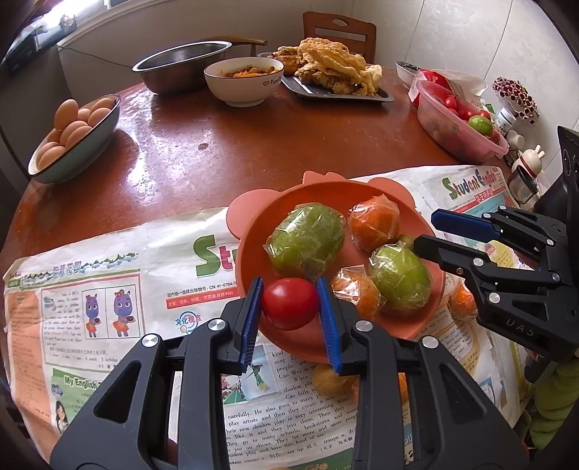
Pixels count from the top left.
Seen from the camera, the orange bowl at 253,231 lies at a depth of 15 centimeters.
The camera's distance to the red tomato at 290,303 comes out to 10 centimeters.
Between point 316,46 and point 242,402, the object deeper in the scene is point 316,46.
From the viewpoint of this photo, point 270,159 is 22 centimeters away.
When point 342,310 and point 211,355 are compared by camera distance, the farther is point 342,310.
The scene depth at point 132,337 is 12 centimeters.
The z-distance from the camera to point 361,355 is 7 centimeters.
